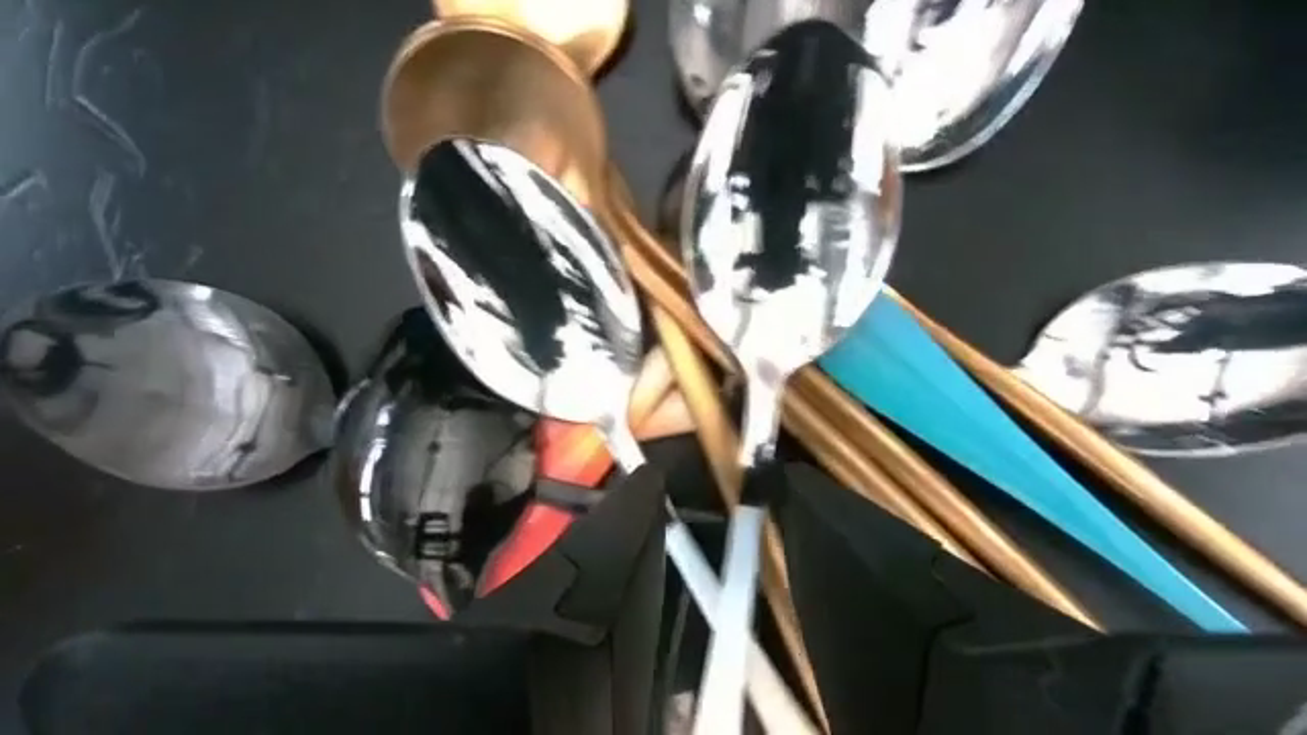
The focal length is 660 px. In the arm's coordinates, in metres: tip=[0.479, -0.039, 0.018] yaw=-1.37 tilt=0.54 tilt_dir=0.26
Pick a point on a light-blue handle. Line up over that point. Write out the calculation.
Light-blue handle: pixel (981, 417)
Where the gripper would land: (720, 489)
Error right in the image ~ 0.044 m
Error up in the image ~ 0.011 m
Image right, in the arm's axes = (cos(yaw), sin(yaw)) = (cos(-1.37), sin(-1.37)) = (0.199, -0.980)
Image up, in the arm's axes = (-sin(yaw), cos(yaw)) = (0.980, 0.199)
Move = error right * image right + error up * image up = 0.044 * (0.199, -0.980) + 0.011 * (0.980, 0.199) = (0.020, -0.041) m
New position = tip + move = (0.479, -0.039) + (0.020, -0.041) = (0.499, -0.080) m
Length of the move = sqrt(0.020**2 + (-0.041)**2) = 0.046 m
Lined up before moving (within 0.02 m)? 0.046 >= 0.02, so no
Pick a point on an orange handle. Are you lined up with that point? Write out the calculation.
Orange handle: pixel (536, 517)
Where the gripper would land: (720, 489)
Error right in the image ~ -0.032 m
Error up in the image ~ -0.005 m
Image right, in the arm's axes = (cos(yaw), sin(yaw)) = (cos(-1.37), sin(-1.37)) = (0.199, -0.980)
Image up, in the arm's axes = (-sin(yaw), cos(yaw)) = (0.980, 0.199)
Move = error right * image right + error up * image up = -0.032 * (0.199, -0.980) + (-0.005) * (0.980, 0.199) = (-0.011, 0.030) m
New position = tip + move = (0.479, -0.039) + (-0.011, 0.030) = (0.468, -0.009) m
Length of the move = sqrt((-0.011)**2 + 0.030**2) = 0.032 m
Lined up (within 0.02 m)? 0.032 >= 0.02, so no
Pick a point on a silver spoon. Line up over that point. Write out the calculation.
Silver spoon: pixel (793, 184)
Where the gripper would land: (720, 489)
Error right in the image ~ 0.011 m
Error up in the image ~ 0.042 m
Image right, in the arm's axes = (cos(yaw), sin(yaw)) = (cos(-1.37), sin(-1.37)) = (0.199, -0.980)
Image up, in the arm's axes = (-sin(yaw), cos(yaw)) = (0.980, 0.199)
Move = error right * image right + error up * image up = 0.011 * (0.199, -0.980) + 0.042 * (0.980, 0.199) = (0.043, -0.002) m
New position = tip + move = (0.479, -0.039) + (0.043, -0.002) = (0.522, -0.041) m
Length of the move = sqrt(0.043**2 + (-0.002)**2) = 0.043 m
Lined up before moving (within 0.02 m)? 0.043 >= 0.02, so no
